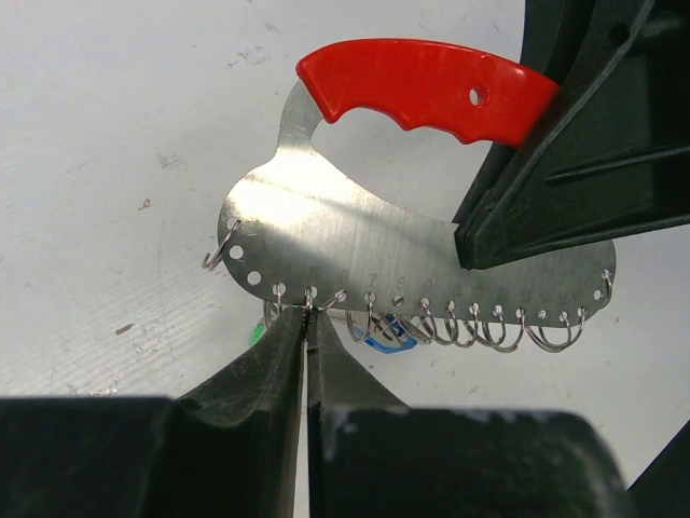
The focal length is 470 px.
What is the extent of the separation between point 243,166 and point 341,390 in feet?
1.033

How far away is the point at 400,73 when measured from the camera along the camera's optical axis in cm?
14.2

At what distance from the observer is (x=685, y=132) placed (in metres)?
0.154

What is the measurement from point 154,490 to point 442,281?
134 mm

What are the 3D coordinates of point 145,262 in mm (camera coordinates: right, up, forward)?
(-145, -3, 331)

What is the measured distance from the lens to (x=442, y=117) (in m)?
0.148

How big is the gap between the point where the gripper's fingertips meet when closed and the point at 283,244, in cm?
2.6

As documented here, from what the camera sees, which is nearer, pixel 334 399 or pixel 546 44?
pixel 334 399

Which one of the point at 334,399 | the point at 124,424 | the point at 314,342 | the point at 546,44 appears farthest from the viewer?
the point at 546,44

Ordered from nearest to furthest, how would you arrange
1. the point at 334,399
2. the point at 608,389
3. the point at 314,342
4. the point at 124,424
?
the point at 124,424
the point at 334,399
the point at 314,342
the point at 608,389

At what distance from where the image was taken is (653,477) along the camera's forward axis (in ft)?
1.401

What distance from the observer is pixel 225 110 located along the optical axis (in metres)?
0.376

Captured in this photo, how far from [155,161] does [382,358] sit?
23.3 cm

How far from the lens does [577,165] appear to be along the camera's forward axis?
155 mm

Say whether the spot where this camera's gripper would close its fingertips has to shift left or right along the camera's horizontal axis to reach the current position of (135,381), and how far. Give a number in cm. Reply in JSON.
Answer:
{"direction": "left", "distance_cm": 13.2}

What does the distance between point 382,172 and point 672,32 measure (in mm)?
270

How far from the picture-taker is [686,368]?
468 millimetres

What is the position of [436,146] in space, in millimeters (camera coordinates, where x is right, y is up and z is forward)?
(83, 103, 434)

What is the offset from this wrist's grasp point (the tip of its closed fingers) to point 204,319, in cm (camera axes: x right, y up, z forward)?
(-9.1, -2.6, 18.7)

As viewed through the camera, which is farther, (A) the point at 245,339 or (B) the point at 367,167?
(B) the point at 367,167

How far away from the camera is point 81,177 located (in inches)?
12.97

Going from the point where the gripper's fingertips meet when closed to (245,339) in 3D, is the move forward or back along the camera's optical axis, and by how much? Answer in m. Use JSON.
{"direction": "forward", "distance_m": 0.193}

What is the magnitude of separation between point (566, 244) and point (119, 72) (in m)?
0.348

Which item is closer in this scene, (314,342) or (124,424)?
(124,424)

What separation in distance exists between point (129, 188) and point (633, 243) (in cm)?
47.4

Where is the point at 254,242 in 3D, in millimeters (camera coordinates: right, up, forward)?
(-27, 5, 137)

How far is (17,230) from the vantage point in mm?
309
